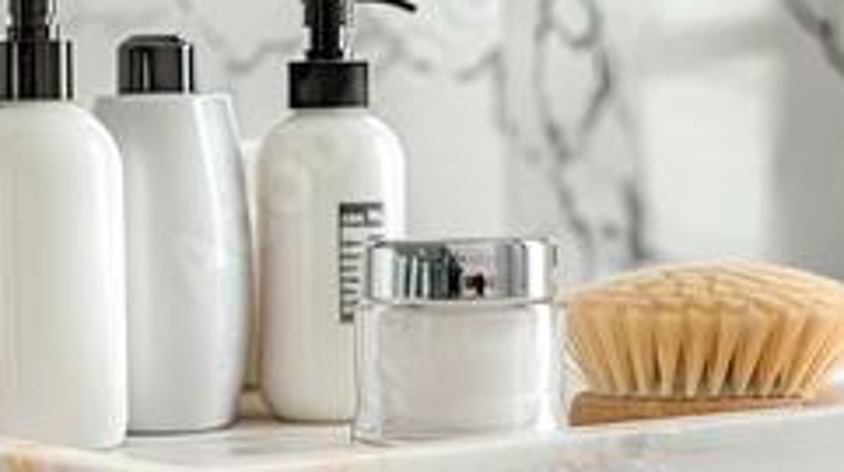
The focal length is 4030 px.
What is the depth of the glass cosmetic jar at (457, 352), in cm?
145.5
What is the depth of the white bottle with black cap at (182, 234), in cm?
158.3
